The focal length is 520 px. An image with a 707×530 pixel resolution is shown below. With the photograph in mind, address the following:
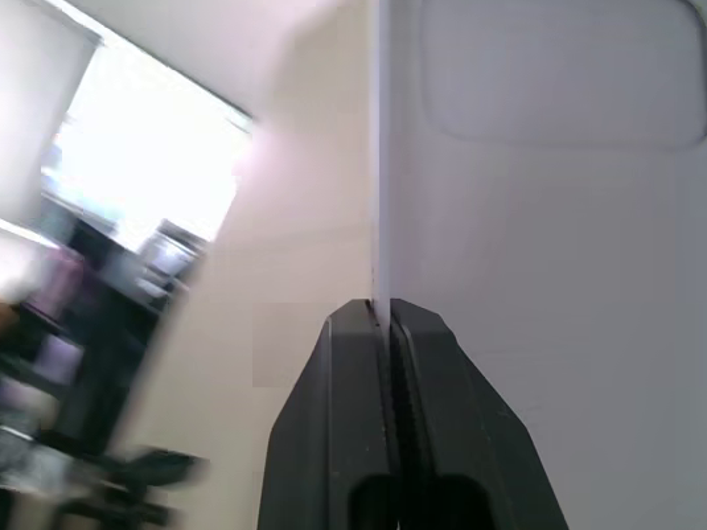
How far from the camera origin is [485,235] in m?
0.112

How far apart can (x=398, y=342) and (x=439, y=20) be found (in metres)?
0.085

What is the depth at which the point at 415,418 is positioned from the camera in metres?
0.066

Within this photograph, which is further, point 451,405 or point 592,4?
point 592,4

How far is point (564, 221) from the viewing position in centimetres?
11.8

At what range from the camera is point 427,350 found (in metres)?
0.073

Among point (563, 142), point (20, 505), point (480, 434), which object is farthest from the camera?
point (20, 505)

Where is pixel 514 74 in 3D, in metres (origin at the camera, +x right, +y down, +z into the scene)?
(0.037, -0.044, 0.122)

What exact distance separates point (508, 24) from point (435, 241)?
57 millimetres

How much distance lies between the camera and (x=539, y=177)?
0.389 feet

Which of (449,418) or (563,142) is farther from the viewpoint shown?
(563,142)

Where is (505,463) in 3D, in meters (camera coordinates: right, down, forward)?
(0.018, 0.023, 0.061)

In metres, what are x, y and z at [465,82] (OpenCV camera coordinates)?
(0.026, -0.042, 0.121)

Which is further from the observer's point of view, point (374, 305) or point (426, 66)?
point (426, 66)

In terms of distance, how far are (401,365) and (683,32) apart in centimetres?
12.1

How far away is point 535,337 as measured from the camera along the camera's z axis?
0.109 meters

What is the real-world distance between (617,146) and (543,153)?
0.066 ft

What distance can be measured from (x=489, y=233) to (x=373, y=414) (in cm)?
6.0

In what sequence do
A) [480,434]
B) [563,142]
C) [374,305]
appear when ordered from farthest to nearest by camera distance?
[563,142] > [374,305] > [480,434]

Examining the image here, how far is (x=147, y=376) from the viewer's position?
78.7cm

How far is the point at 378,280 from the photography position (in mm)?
89

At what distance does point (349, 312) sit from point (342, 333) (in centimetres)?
1.1

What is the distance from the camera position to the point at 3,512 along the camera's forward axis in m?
0.213
